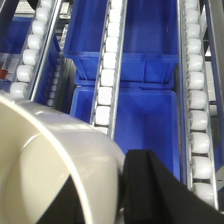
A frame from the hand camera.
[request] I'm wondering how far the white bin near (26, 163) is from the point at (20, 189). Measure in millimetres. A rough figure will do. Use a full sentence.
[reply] Taking depth into account, the point at (20, 189) and the white bin near (26, 163) are 18 millimetres apart.
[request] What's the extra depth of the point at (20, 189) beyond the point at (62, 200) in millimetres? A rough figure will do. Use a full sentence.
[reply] The additional distance from the camera to the point at (20, 189), beyond the point at (62, 200), is 89 millimetres.
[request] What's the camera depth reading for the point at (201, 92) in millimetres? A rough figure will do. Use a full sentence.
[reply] Relative to the camera, the point at (201, 92) sits at a depth of 373 millimetres.
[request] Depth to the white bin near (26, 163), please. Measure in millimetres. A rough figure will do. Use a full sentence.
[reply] The distance between the lens and the white bin near (26, 163) is 171 millimetres.
